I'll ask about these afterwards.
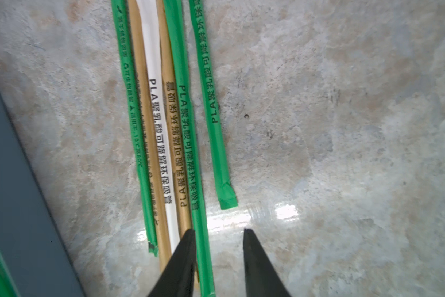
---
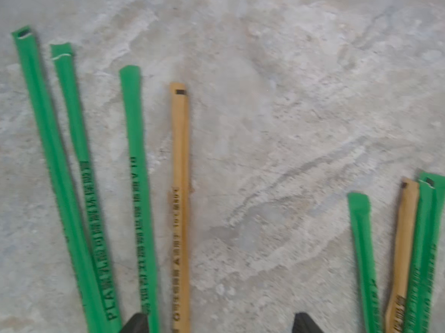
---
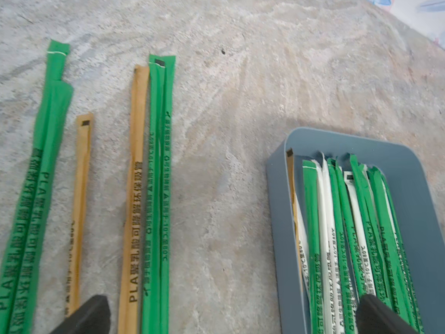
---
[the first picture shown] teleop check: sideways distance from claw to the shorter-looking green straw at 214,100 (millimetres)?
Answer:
For the shorter-looking green straw at 214,100: 10 millimetres left.
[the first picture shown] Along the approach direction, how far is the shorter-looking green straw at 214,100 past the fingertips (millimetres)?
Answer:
Approx. 66 millimetres.
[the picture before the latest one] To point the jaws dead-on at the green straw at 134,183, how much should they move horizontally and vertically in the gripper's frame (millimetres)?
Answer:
Shift it 57 millimetres left and 11 millimetres up.
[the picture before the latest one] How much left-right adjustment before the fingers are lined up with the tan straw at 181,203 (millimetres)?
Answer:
It comes to 27 millimetres left.
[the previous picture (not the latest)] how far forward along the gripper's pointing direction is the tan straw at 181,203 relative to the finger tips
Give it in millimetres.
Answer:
77 millimetres forward.
